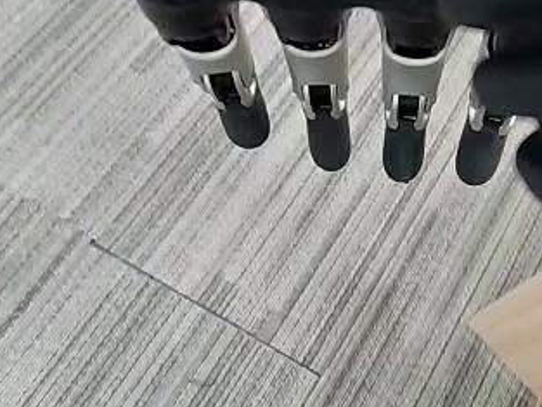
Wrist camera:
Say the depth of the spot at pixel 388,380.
593 millimetres.
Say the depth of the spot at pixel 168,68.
770 millimetres.
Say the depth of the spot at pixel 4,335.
616 millimetres.
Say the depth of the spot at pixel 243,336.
617 millimetres.
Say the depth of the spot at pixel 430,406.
579 millimetres.
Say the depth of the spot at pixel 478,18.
66 millimetres.
